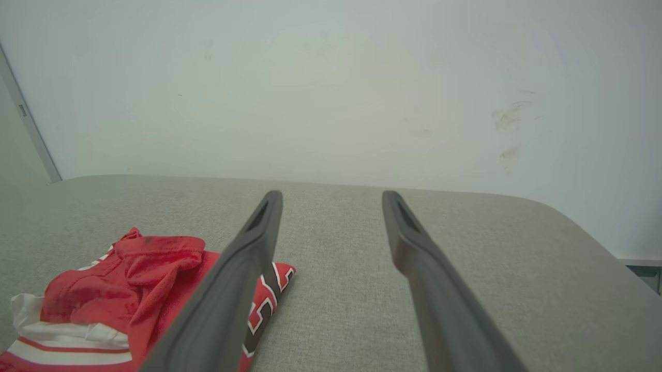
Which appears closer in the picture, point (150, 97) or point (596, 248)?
point (596, 248)

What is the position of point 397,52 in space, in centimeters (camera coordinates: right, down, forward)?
(15.4, -29.2, 56.0)

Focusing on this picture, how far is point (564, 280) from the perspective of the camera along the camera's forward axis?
272 mm

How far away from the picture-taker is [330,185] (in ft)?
1.68

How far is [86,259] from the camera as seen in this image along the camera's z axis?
30.6 centimetres

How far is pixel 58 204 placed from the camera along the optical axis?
17.64 inches

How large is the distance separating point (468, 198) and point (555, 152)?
0.34m

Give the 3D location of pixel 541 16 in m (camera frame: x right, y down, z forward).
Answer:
(0.432, -0.339, 0.487)

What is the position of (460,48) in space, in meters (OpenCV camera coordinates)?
(0.284, -0.292, 0.536)

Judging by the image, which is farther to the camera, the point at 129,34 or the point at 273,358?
the point at 129,34

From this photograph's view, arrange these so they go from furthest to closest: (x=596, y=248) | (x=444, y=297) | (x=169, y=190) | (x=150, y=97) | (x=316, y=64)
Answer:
1. (x=150, y=97)
2. (x=316, y=64)
3. (x=169, y=190)
4. (x=596, y=248)
5. (x=444, y=297)

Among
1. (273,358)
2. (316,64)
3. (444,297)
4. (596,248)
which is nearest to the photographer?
(444,297)

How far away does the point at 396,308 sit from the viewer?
241mm

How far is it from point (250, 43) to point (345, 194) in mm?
441

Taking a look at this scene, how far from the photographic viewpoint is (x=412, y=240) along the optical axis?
0.258 ft

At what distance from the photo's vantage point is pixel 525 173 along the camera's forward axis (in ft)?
2.03

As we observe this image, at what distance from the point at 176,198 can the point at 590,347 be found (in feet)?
1.89

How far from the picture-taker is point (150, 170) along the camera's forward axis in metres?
0.81

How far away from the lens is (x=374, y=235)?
338mm

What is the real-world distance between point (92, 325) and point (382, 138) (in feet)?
1.98

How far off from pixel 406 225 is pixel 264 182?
46.6cm

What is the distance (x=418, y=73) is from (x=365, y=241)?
1.429 feet

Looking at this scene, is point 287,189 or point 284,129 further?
point 284,129
